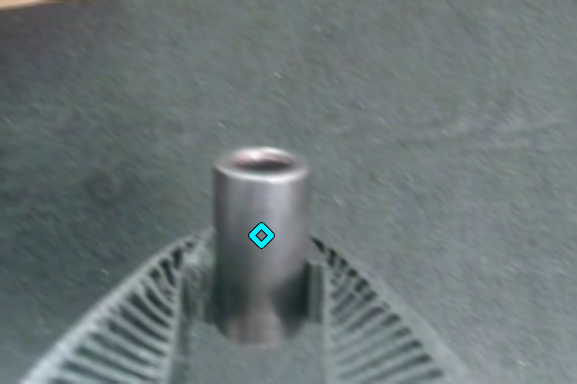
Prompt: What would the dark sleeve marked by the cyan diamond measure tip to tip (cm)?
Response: approx. 4 centimetres

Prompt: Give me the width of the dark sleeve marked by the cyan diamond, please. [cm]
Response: approx. 2 centimetres

